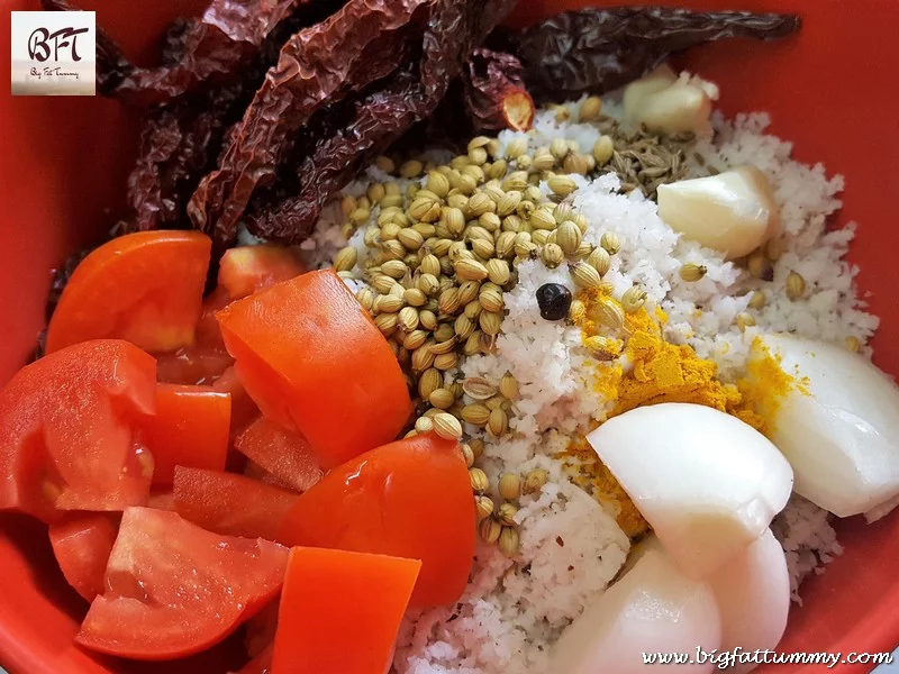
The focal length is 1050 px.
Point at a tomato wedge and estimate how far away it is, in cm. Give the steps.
Pixel: (176, 586)
Opposite edges: (84, 618), (287, 553)
Span in the image = sqrt((287 - 84)^2 + (618 - 553)^2) = 213 px
Physical span: about 3.1 cm
Depth = focal length * physical span / span in the image = 1050 * 3.1 / 213 = 15.3 cm
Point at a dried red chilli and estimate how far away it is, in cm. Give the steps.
Pixel: (624, 43)
Opposite edges: (523, 61), (797, 16)
Span in the image = sqrt((797 - 523)^2 + (61 - 16)^2) = 278 px
Physical span: about 5.1 cm
Depth = focal length * physical span / span in the image = 1050 * 5.1 / 278 = 19.3 cm
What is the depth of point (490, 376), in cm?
17.0
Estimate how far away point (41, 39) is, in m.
0.173
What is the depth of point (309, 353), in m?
0.163
